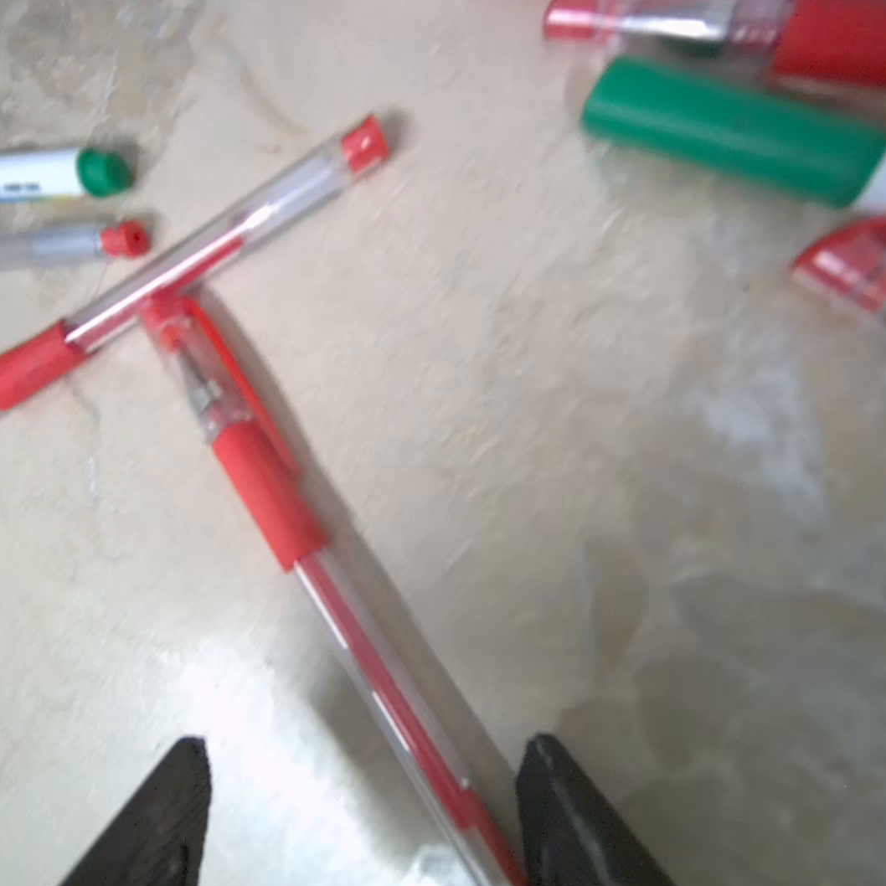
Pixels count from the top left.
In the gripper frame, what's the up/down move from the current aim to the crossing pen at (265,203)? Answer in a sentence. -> In the gripper frame, the vertical correction needed to align with the crossing pen at (265,203) is 7.8 centimetres up.
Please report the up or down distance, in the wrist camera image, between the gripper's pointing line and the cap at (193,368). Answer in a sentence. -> In the tool frame, the up-or-down offset from the tool line to the cap at (193,368) is 4.8 centimetres up.
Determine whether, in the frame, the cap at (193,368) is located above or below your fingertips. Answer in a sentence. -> In the frame, the cap at (193,368) is above the fingertips.
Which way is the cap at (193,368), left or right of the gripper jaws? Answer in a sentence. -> For alignment with the cap at (193,368), the direction of travel is left.
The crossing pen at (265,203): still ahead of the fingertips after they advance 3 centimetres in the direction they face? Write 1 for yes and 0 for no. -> 1
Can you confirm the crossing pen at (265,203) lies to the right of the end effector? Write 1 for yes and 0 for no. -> 0
